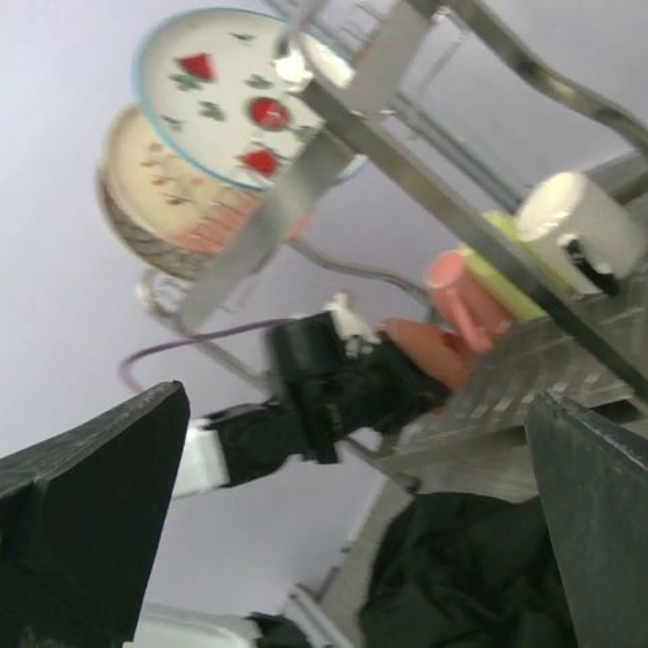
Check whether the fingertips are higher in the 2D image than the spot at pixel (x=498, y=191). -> no
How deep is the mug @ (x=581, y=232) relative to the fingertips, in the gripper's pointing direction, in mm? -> about 325 millimeters
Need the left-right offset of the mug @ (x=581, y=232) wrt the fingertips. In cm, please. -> right 20.0 centimeters
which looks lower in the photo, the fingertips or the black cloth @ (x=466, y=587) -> the black cloth @ (x=466, y=587)
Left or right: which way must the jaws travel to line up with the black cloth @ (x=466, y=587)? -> right
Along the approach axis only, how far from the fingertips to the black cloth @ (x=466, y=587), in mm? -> about 56 millimeters
